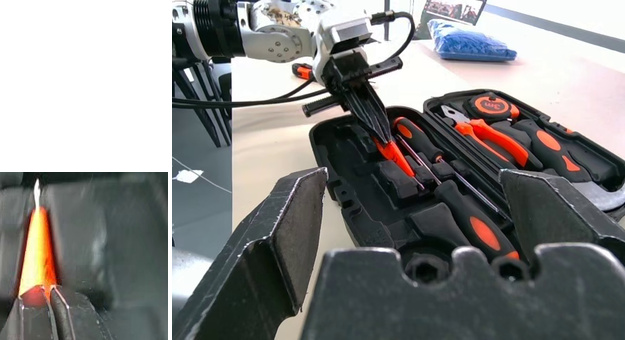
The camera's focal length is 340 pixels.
Range to the orange tester pen @ <36, 252>? Reply in plain English.
Approximately 121 mm.
When you look at this picture and think about how far things are from the camera, which would you say is nearer, the point at <21, 243> or the point at <107, 205>? Reply in plain English.
It's the point at <21, 243>.
camera to the point at <116, 249> distance pls
Reply in plain English.
Somewhere near 142 mm.
How far away from the viewer does the point at <153, 252> sit? Reply in plain English.
It's about 140 mm away.
Estimate depth: the point at <82, 181>. Reply in plain English.
Depth: 168 mm.
Let me know the depth of the point at <40, 248>. Reply in plain English.
Close to 123 mm.
Looking at this photo, what's the depth of the point at <115, 249>? Reply in plain English.
142 mm, roughly.
